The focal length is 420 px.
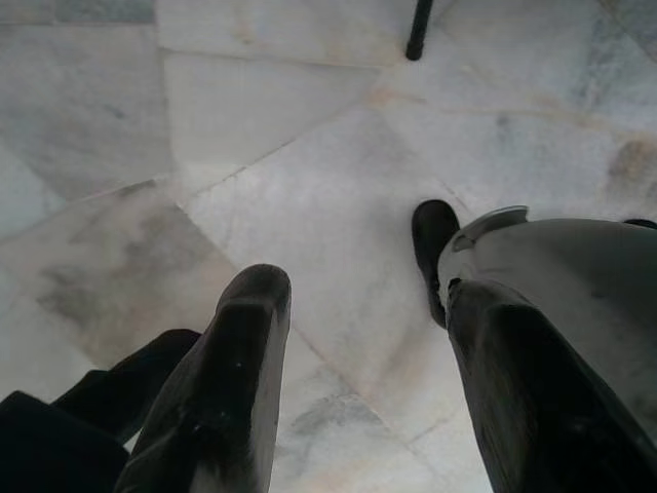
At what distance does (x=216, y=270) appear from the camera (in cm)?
68.2

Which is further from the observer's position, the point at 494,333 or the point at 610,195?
the point at 610,195

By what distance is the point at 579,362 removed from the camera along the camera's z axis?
0.219 ft

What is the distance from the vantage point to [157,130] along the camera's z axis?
670 millimetres

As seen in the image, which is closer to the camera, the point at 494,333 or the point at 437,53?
the point at 494,333

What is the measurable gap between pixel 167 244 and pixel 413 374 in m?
0.45

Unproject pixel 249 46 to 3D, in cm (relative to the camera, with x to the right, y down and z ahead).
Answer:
(-12.5, -31.1, 64.5)

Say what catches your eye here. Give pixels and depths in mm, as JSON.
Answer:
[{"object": "marble floor", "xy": [307, 133], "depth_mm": 649}]

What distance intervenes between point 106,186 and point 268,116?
11.57 inches

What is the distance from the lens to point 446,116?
0.62m

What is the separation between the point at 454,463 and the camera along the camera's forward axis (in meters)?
0.67

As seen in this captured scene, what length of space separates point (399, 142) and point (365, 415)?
437 millimetres

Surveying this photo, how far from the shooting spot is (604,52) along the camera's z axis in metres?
0.60

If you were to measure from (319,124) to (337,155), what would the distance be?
0.180ft

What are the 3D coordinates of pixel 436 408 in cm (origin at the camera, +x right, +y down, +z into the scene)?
(16.9, 25.6, 66.2)

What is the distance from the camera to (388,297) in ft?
2.15

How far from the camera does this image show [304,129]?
0.65 meters
